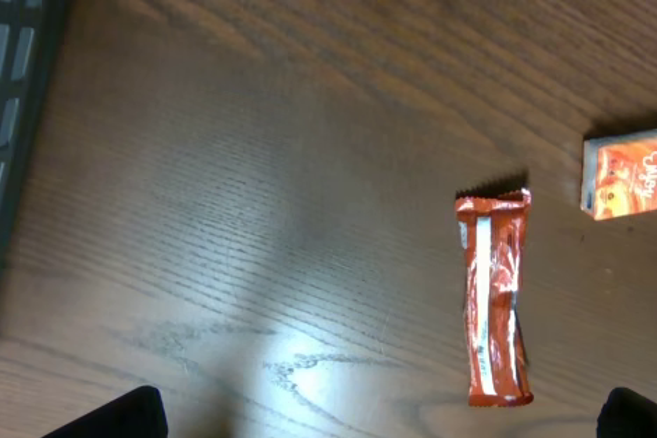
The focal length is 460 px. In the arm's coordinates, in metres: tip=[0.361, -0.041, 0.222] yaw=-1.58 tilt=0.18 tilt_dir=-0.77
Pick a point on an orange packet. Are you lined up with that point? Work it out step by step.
Orange packet: pixel (643, 165)
Going straight down, the gripper lands at: (337, 194)
Offset right in the image ≈ 0.199 m
Offset up in the image ≈ 0.024 m
Image right, in the arm's axes = (cos(yaw), sin(yaw)) = (cos(-1.58), sin(-1.58)) = (-0.009, -1.000)
Image up, in the arm's axes = (-sin(yaw), cos(yaw)) = (1.000, -0.009)
Move = offset right × image right + offset up × image up = 0.199 × (-0.009, -1.000) + 0.024 × (1.000, -0.009) = (0.022, -0.199) m
Goal = tip + move = (0.361, -0.041) + (0.022, -0.199) = (0.383, -0.240) m
Distance to move = √(0.022² + (-0.199)²) = 0.200 m
Lined up (within 0.02 m)? 0.200 ≥ 0.02, so no
